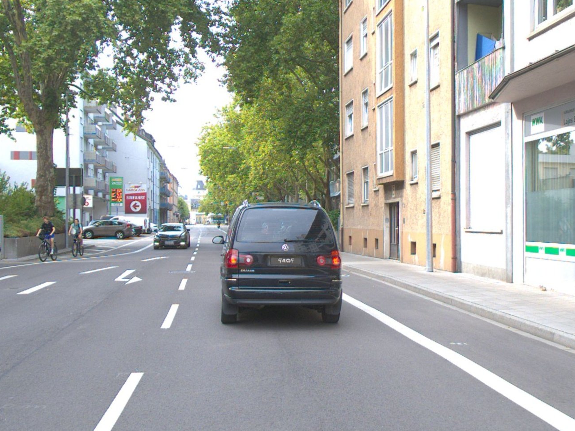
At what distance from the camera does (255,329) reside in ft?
32.6

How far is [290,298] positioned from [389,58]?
644 inches

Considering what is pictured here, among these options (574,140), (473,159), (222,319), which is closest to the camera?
(222,319)

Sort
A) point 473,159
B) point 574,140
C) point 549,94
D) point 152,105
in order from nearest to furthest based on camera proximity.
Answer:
1. point 549,94
2. point 574,140
3. point 473,159
4. point 152,105

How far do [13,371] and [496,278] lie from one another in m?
11.6

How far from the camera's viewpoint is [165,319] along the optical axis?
36.3ft

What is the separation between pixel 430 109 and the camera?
20.7 meters

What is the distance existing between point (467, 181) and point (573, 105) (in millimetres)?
5508

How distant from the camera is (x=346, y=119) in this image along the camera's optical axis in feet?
108

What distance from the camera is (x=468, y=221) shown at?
1808 cm

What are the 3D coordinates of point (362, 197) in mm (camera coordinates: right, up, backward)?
(3110, 693, -29602)

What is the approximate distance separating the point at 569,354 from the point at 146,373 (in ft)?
15.4

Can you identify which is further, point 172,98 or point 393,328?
point 172,98

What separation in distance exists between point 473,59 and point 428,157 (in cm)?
267

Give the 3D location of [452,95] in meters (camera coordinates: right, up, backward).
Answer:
(4.36, 3.03, -18.80)

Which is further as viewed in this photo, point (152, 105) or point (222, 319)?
point (152, 105)

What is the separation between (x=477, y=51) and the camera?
18466 mm

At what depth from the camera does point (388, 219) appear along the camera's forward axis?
84.2 feet

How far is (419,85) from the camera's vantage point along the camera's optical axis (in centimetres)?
2172

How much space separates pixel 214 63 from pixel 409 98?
76.0 feet

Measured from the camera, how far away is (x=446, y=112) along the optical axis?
1933 cm

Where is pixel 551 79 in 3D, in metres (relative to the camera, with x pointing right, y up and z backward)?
(4.73, 2.33, -12.65)

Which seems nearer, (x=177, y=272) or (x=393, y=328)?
(x=393, y=328)
